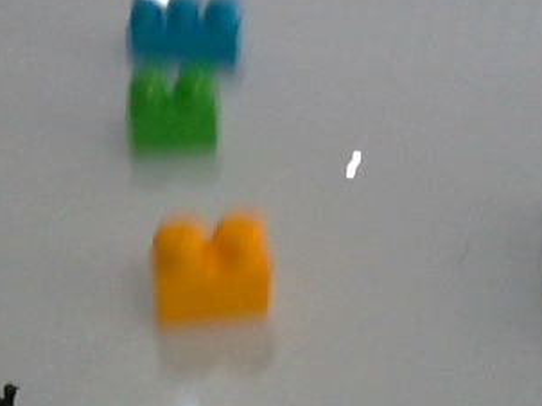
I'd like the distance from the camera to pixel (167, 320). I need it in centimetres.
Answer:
38.7 cm from the camera.
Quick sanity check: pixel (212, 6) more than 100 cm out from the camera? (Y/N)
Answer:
N
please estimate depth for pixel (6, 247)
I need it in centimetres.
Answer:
44.3 cm.
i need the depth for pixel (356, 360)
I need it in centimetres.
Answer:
It's 38.5 cm away.
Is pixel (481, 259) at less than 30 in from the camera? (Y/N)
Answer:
Y
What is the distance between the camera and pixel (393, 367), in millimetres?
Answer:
382 mm, roughly.
